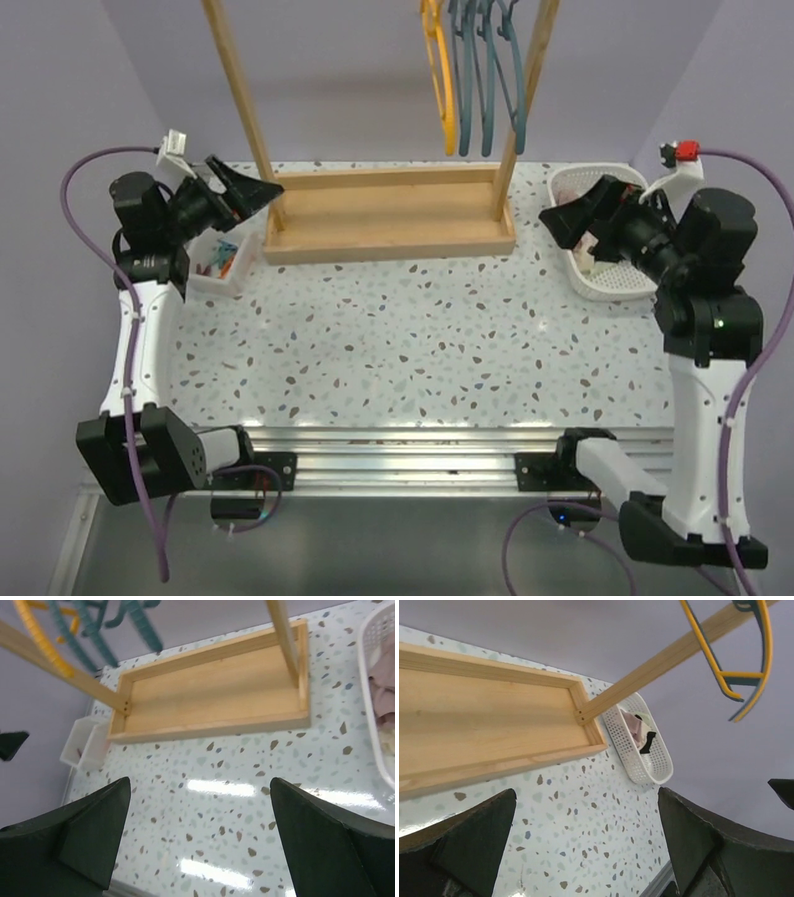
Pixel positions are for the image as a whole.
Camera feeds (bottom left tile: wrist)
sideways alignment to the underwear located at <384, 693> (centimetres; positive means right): +29.6
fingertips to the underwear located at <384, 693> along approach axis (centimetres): 24.1
